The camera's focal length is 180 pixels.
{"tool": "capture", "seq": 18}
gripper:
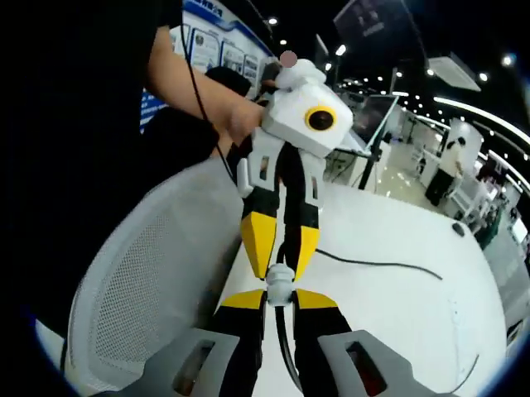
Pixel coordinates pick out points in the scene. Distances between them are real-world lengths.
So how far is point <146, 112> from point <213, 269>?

1457 mm

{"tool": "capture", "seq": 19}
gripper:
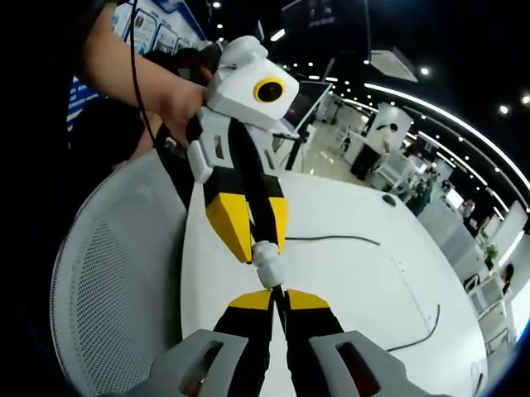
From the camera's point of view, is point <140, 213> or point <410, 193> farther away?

point <410, 193>

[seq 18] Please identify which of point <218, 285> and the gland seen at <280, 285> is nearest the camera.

the gland seen at <280, 285>

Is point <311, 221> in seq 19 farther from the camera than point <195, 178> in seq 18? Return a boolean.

true

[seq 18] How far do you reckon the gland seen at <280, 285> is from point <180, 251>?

203 mm

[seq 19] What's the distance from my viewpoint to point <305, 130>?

723 mm

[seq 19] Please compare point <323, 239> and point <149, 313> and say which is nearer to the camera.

point <149, 313>

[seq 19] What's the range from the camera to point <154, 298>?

197 mm

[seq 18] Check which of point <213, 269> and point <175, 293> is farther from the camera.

point <213, 269>

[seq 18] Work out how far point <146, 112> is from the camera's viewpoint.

1009 mm

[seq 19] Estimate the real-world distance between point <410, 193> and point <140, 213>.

3358 mm

